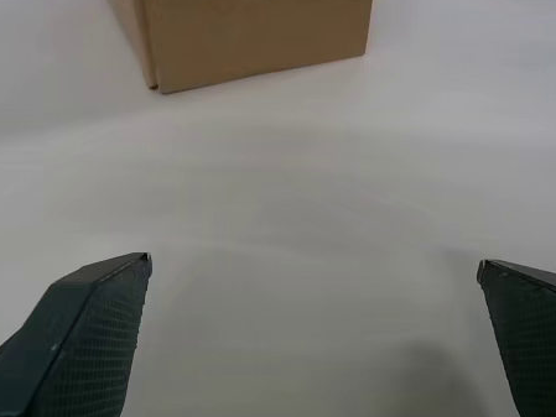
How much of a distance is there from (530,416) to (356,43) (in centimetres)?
14.9

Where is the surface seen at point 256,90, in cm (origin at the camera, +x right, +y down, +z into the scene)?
(-0.8, -4.3, 18.2)

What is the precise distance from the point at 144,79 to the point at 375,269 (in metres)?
0.119

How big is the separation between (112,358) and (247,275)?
42 millimetres

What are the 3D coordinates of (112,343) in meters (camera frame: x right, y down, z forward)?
(-0.027, 0.022, 0.078)

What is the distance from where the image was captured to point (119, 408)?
81mm

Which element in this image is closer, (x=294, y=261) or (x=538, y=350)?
(x=538, y=350)

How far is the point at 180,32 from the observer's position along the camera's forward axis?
0.164 metres

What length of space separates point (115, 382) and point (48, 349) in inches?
0.90

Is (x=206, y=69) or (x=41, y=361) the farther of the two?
(x=206, y=69)

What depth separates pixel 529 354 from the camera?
79 millimetres

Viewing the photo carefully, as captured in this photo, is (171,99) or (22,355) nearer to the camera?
(22,355)

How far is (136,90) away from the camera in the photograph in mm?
183

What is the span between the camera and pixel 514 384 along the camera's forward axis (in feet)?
0.273

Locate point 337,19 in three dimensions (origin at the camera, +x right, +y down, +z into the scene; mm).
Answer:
(21, -68, 179)

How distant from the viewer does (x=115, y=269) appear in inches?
3.32

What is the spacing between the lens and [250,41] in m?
0.175

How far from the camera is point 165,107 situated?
176mm

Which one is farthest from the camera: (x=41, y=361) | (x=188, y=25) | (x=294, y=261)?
(x=188, y=25)

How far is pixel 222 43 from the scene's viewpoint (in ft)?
0.564

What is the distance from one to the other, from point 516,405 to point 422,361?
0.019 m

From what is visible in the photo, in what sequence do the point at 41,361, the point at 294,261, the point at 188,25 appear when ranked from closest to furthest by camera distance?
the point at 41,361
the point at 294,261
the point at 188,25

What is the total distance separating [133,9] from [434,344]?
136 mm
